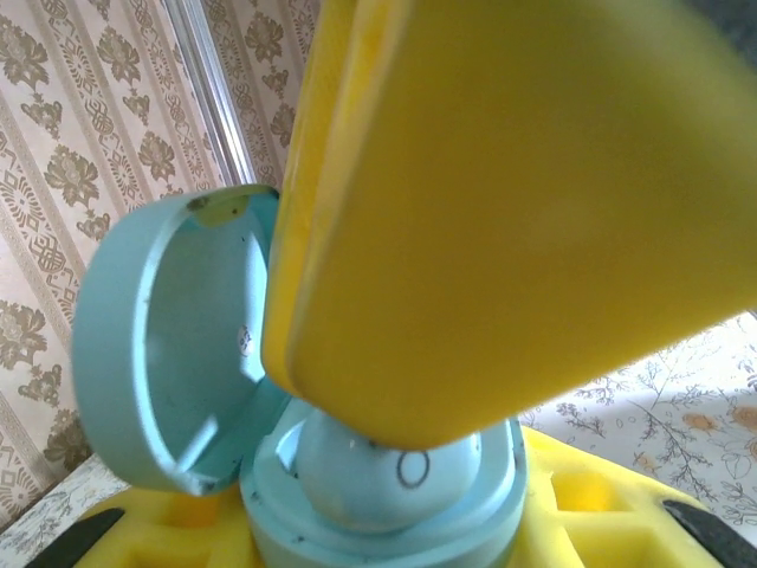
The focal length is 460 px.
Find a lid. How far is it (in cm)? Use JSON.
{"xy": [214, 413], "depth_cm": 7.5}
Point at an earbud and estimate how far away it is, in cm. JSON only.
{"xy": [371, 488], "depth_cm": 5.7}
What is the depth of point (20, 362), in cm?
47.6
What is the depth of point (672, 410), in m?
0.39
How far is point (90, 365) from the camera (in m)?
0.05
